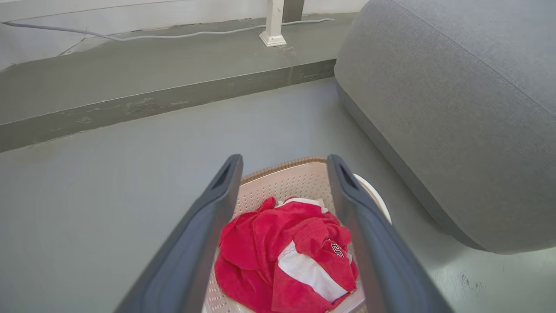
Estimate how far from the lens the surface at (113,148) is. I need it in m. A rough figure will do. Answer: I'd say 0.50m.
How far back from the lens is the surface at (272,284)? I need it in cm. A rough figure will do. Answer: I'd estimate 33cm.
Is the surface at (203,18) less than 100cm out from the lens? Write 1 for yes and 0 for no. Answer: 1
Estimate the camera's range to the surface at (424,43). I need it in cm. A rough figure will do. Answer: The depth is 35cm.
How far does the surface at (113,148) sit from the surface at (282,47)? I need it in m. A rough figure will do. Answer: Best guess: 0.57m.
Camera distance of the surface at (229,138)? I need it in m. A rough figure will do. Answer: Estimated at 0.56m.
